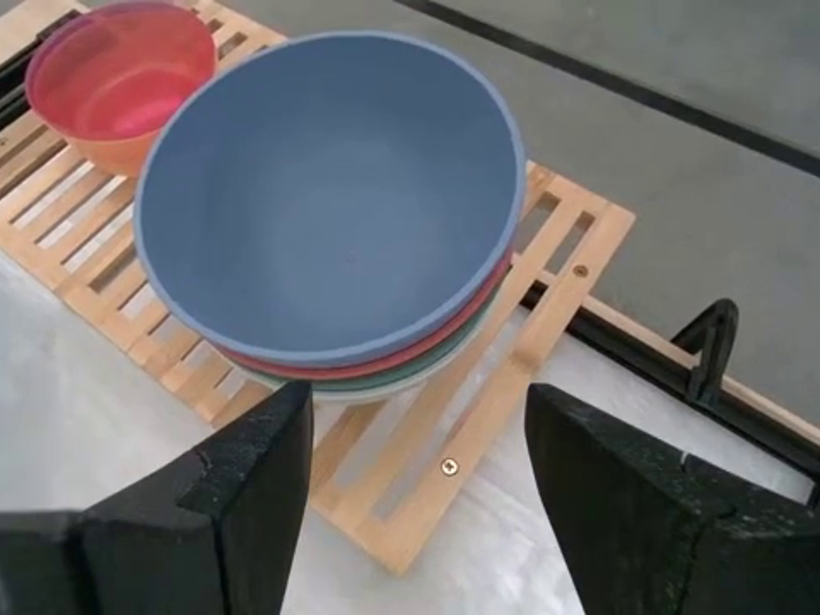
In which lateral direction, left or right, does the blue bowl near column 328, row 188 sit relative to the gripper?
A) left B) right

A

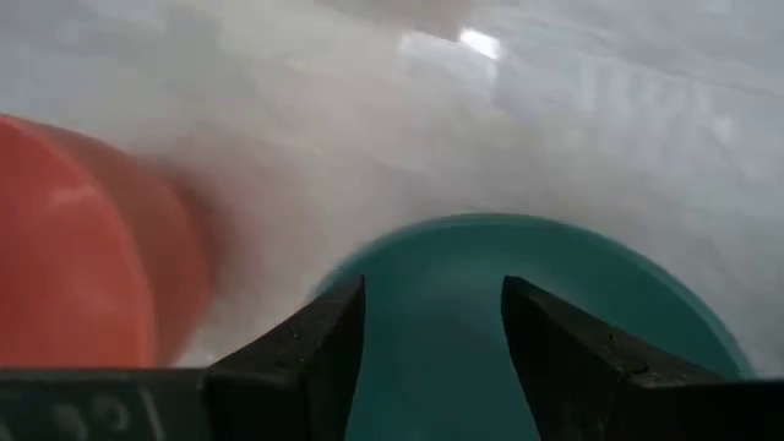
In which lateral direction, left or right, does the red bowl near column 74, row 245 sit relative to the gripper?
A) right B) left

B

